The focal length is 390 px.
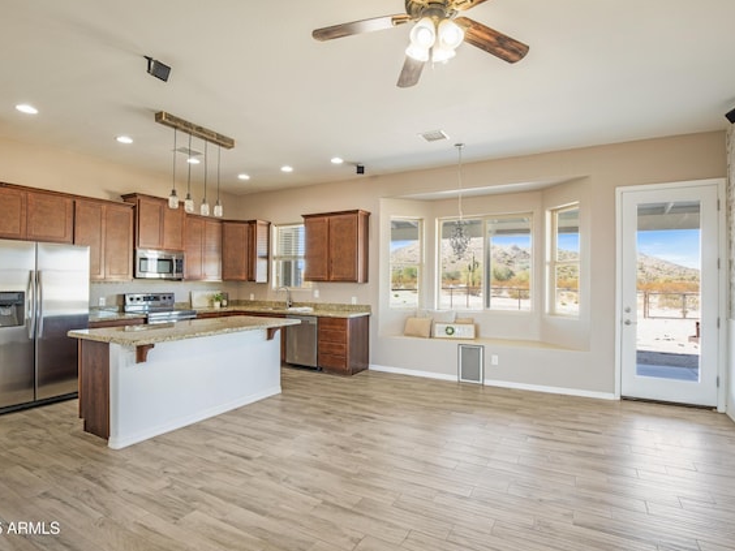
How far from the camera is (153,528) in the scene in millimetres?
2171

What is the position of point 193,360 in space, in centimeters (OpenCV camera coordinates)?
(-165, 81, 379)

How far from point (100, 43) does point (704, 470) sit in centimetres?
515

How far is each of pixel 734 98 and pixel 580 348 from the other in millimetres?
2821

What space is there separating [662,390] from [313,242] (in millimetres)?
4909

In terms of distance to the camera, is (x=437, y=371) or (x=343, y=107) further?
(x=437, y=371)

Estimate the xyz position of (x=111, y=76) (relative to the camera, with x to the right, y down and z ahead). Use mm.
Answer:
(-1989, -1553, 3125)

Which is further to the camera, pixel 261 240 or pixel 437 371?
pixel 261 240

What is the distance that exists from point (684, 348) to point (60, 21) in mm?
5970

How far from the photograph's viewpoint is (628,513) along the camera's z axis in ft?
7.26

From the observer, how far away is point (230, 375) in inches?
163

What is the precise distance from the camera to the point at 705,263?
12.8 feet

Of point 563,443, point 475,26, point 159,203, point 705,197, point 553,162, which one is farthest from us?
point 159,203

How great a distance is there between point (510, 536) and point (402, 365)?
3613 mm

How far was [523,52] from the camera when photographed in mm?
2099

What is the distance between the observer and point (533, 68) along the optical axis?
9.27 ft

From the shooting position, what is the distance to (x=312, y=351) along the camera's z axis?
5793 mm

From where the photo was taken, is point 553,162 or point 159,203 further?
point 159,203

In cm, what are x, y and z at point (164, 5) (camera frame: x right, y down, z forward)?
(-116, -155, 230)

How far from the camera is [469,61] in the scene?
276 centimetres

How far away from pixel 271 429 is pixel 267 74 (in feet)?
9.82

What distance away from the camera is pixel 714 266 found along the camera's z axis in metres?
3.88

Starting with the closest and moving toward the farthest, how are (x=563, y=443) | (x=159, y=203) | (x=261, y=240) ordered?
(x=563, y=443), (x=159, y=203), (x=261, y=240)
